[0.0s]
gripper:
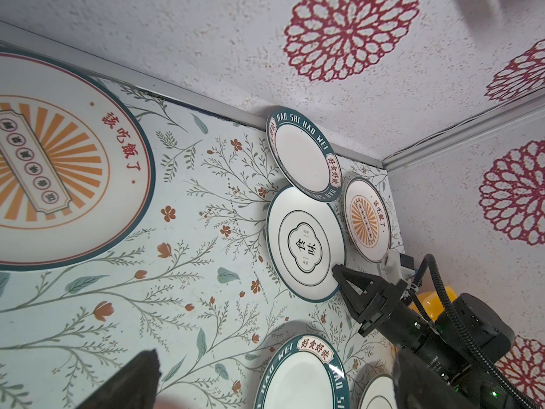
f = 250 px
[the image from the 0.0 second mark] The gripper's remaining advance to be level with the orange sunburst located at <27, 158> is 15.9 centimetres.
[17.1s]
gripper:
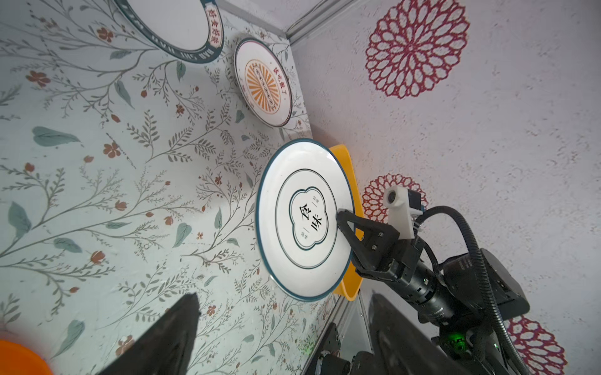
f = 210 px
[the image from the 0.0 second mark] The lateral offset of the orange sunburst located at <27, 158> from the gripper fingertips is 21.3 centimetres left.
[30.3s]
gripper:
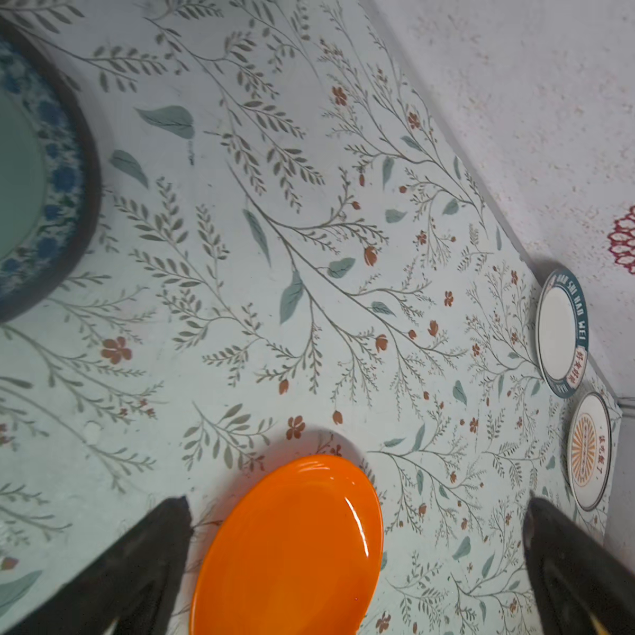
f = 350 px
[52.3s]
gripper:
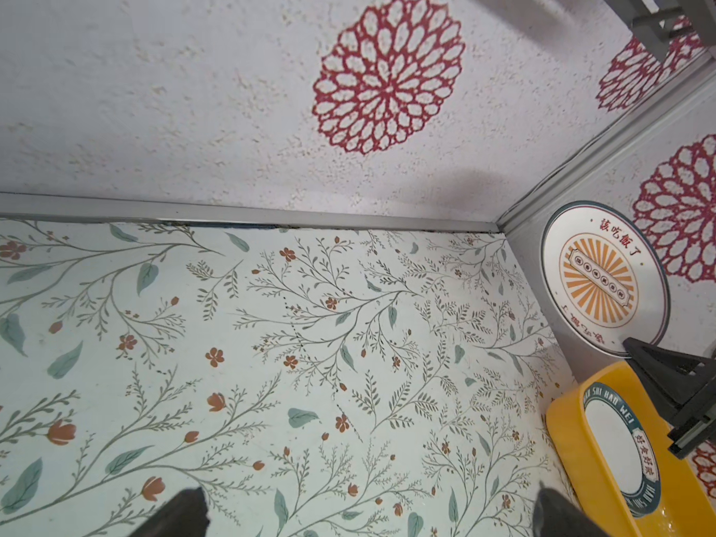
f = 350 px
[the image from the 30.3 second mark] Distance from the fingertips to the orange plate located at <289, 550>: 20.2 centimetres.
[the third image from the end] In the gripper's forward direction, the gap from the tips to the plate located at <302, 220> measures 15.2 centimetres.
